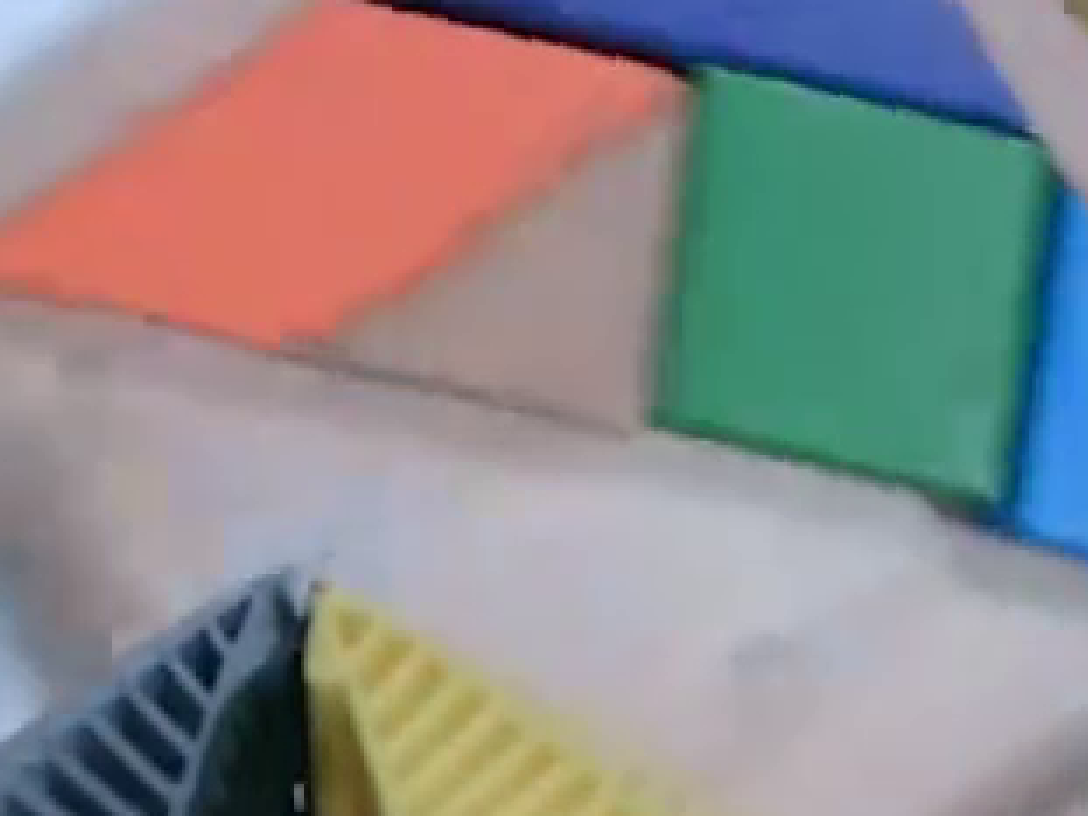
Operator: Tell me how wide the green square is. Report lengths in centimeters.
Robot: 3.7
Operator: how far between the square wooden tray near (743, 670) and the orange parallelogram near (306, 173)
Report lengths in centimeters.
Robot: 6.7
